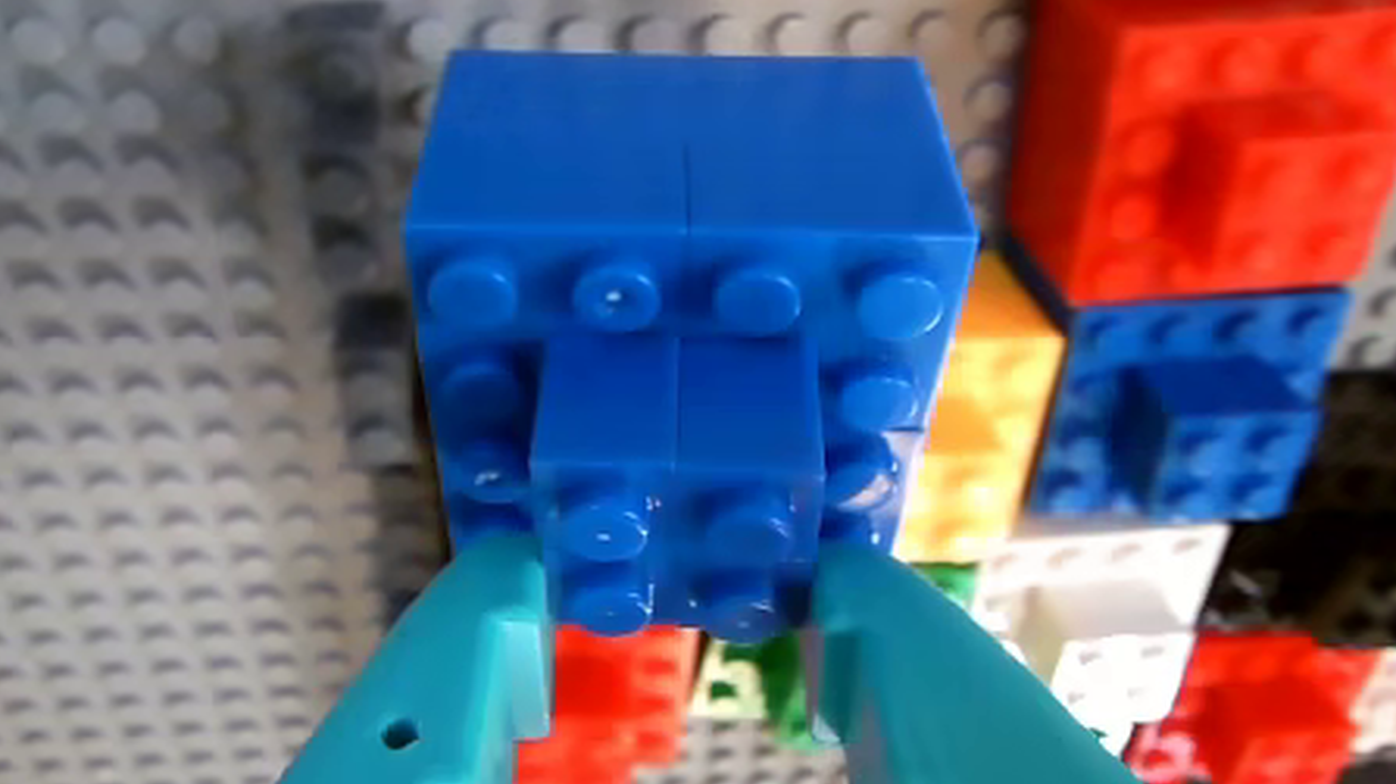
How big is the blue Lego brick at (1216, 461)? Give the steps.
Actual size ≈ 1.7 cm
Edge pixels: (1216, 360), (1216, 516)
Apparent size = 516 - 360 = 156 px
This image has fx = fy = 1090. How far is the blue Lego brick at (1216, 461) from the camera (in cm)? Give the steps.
Depth = focal length × actual size / apparent size = 1090 × 1.7 / 156 = 11.9 cm
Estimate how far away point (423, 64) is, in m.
0.114
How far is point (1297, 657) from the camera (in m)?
0.153
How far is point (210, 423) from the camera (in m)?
0.137
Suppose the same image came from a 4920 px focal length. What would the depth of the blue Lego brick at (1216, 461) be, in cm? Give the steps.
Depth = focal length × actual size / apparent size = 4920 × 1.7 / 156 = 53.6 cm
